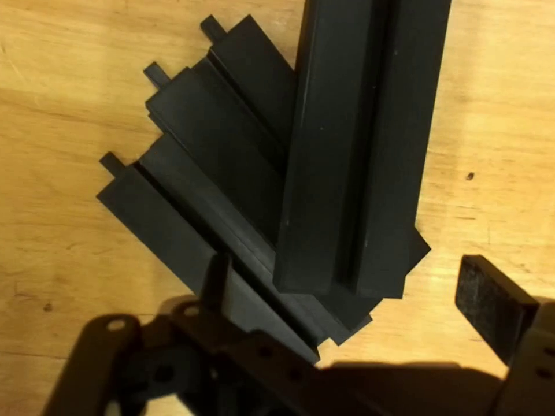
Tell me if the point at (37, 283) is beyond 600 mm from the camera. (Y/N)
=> N
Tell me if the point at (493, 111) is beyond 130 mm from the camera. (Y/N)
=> Y
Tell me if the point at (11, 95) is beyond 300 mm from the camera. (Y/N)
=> N
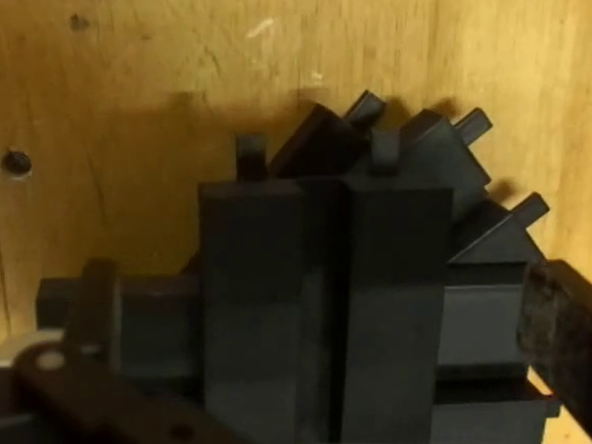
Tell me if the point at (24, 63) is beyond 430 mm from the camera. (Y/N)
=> N
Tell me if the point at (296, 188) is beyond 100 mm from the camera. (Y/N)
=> Y
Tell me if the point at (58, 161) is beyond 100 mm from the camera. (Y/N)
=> Y
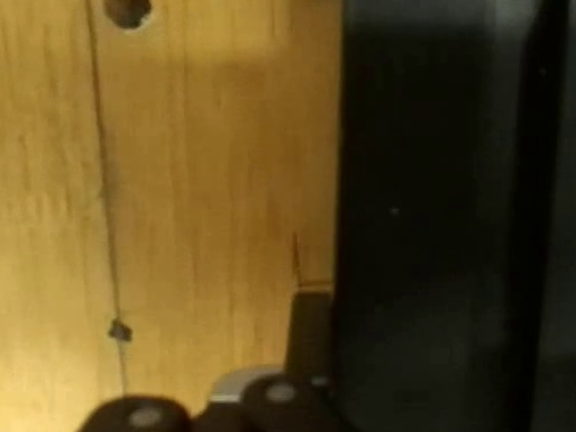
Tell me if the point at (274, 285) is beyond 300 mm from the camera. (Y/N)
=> N
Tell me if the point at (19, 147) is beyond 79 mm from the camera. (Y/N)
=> Y
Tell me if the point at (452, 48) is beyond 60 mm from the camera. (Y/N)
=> Y
